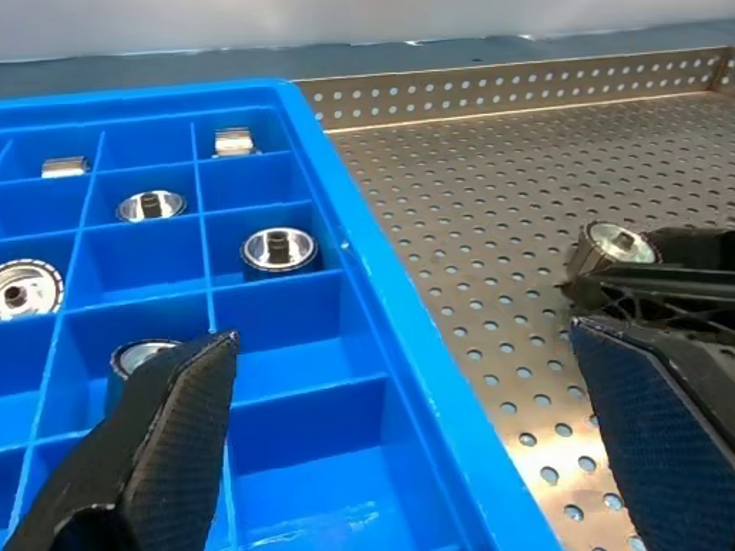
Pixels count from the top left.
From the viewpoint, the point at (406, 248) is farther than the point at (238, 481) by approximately 4.8in.
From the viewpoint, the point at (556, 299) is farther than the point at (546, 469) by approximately 3.0in.
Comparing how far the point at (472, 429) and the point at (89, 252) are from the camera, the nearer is the point at (472, 429).
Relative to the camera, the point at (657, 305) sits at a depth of 8.5in.
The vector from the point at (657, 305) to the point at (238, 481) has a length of 6.5in.
